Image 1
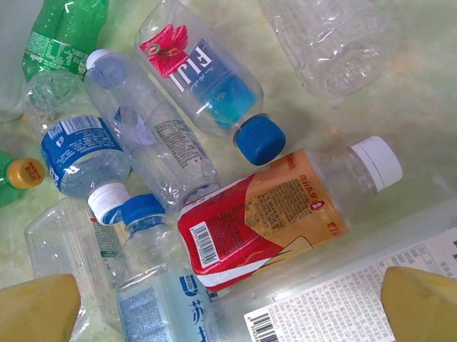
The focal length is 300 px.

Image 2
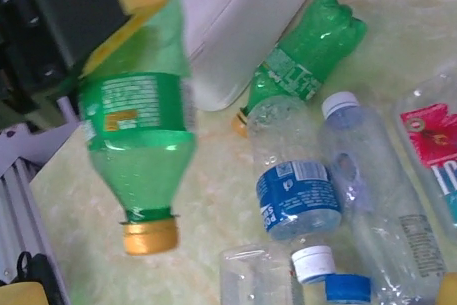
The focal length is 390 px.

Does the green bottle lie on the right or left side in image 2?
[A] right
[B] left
[A] right
